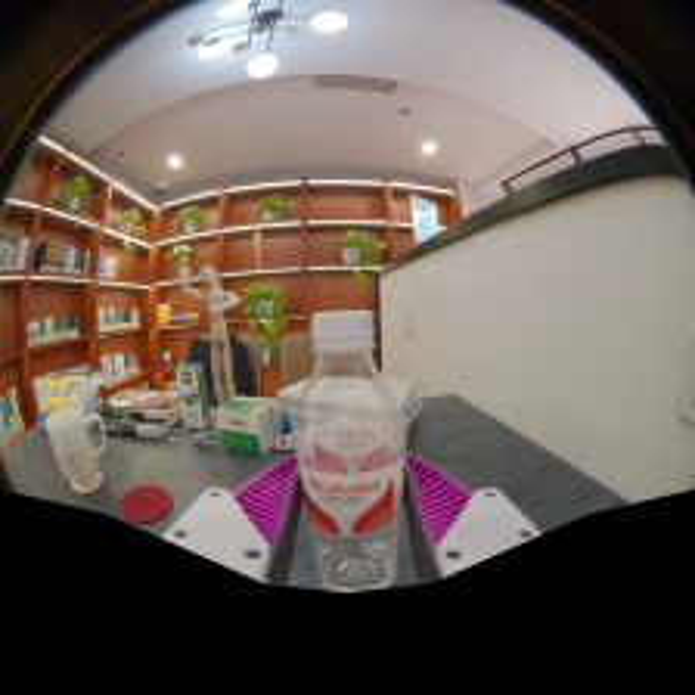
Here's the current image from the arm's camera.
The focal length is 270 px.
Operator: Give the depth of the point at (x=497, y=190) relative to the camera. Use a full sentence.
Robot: In camera coordinates, the point at (x=497, y=190) has a depth of 2.10 m.
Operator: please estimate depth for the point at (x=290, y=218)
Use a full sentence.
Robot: Relative to the camera, the point at (x=290, y=218) sits at a depth of 2.30 m.
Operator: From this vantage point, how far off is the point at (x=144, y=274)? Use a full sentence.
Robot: The estimated depth of the point at (x=144, y=274) from the camera is 2.10 m.
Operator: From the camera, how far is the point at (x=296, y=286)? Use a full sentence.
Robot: The range from the camera to the point at (x=296, y=286) is 2.36 m.
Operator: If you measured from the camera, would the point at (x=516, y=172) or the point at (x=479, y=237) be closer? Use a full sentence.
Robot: Checking the point at (x=516, y=172) against the point at (x=479, y=237), the one with less depth is the point at (x=479, y=237).
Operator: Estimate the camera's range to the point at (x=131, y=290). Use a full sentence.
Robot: Seen from the camera, the point at (x=131, y=290) lies at a depth of 1.93 m.
